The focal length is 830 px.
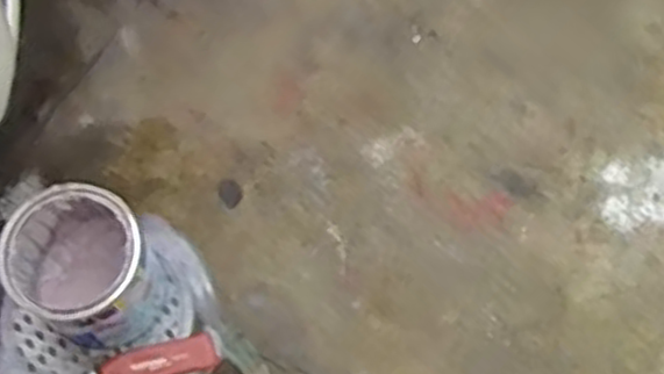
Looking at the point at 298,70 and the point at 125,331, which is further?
the point at 298,70

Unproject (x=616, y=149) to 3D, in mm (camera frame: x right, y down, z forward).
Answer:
(597, -80, 1772)

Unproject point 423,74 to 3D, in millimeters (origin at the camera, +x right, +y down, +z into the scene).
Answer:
(201, -246, 1832)

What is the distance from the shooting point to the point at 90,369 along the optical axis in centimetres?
114.4

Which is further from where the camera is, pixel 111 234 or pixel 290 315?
pixel 290 315

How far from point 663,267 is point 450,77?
22.84 inches

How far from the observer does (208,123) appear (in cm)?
179.7

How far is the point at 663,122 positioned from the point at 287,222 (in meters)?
0.848

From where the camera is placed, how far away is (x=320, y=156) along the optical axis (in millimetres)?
1761

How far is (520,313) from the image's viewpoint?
1660 millimetres

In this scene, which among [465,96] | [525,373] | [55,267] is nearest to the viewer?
[55,267]

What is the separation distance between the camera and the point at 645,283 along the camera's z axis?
1.661m

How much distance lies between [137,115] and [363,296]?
2.038ft

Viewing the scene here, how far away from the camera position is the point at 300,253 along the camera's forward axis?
1679mm

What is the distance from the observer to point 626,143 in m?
1.786

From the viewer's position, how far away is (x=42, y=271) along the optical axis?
112.5 cm

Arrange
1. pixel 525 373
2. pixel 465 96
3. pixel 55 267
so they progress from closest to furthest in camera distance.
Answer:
1. pixel 55 267
2. pixel 525 373
3. pixel 465 96

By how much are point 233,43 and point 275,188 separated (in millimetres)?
378

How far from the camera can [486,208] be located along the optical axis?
1717mm

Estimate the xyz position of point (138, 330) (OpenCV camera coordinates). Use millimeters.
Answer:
(-271, 202, 1162)

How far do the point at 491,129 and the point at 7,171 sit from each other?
100.5 cm

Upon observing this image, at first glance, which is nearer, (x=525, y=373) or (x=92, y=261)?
(x=92, y=261)

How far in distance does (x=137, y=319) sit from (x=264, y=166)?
0.645 meters
